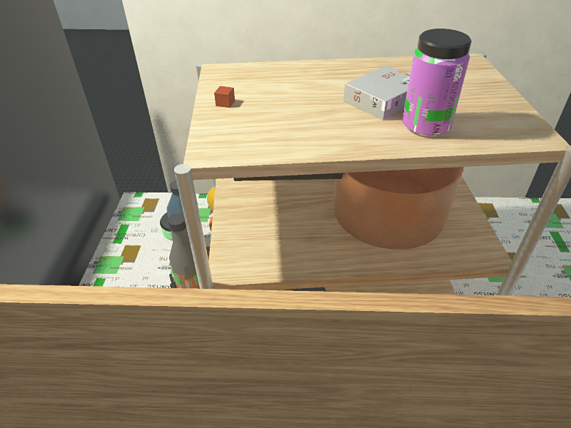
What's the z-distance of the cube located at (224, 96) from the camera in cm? The distance from the camera to the cube located at (224, 96) is 63.1 cm.
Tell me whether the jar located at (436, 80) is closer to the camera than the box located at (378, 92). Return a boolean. True
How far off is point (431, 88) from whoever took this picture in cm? Point (431, 88) appears at a camera distance of 53.1 cm.
